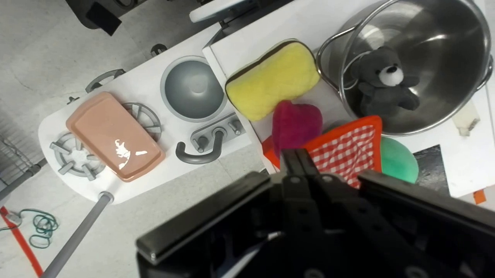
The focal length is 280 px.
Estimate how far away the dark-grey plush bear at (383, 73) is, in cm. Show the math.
Physical size ≈ 6.2 cm
Edges: (377, 49), (394, 111)
Size in the image = √((394 - 377)² + (111 - 49)²) = 64 px
Depth = focal length · physical size / size in the image = 280 · 6.2 / 64 = 27.1 cm
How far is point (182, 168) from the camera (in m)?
0.789
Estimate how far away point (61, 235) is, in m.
1.509
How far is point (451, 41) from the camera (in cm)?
24.8
